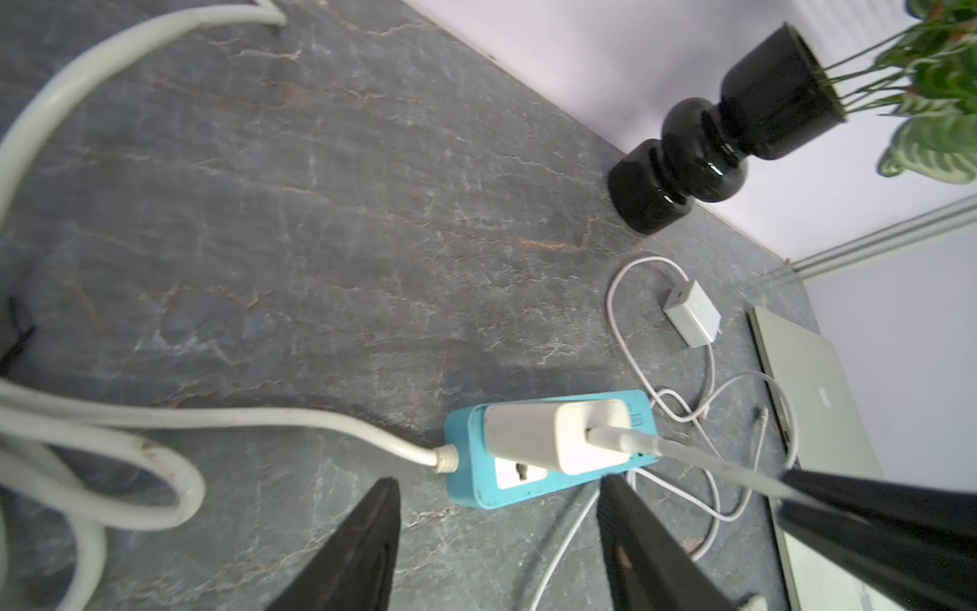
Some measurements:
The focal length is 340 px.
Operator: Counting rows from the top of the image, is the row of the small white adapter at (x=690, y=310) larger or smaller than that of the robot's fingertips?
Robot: smaller
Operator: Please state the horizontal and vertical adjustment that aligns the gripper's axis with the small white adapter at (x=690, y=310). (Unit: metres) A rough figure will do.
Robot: 0.21 metres to the right, 0.08 metres down
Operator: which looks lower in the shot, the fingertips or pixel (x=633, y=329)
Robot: the fingertips
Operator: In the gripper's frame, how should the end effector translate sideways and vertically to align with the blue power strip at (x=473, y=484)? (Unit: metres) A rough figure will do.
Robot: 0.01 metres to the left, 0.07 metres down
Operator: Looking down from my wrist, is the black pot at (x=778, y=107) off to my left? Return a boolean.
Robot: false
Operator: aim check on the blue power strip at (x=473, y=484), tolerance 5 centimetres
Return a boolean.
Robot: false
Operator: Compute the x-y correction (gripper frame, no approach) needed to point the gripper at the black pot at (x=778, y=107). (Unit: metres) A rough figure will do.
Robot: 0.23 metres to the right, 0.09 metres up
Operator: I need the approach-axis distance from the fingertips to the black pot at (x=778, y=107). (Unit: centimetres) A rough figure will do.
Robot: 25 centimetres
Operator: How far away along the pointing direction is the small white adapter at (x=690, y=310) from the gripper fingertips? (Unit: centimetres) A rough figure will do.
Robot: 25 centimetres
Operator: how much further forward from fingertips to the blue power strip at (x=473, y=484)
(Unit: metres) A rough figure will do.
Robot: 0.06 metres
